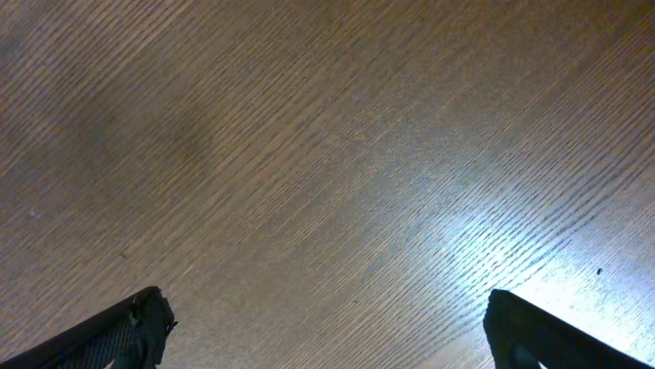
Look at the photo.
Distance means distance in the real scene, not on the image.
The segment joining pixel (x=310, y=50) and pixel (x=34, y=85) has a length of 14.7 cm.
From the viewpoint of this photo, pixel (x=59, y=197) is 18.1 cm away.
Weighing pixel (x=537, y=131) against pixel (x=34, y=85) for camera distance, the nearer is pixel (x=34, y=85).
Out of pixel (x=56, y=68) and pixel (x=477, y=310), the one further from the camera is pixel (x=477, y=310).
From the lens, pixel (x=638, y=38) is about 21.2 cm away.
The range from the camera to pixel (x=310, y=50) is 18.8 cm.
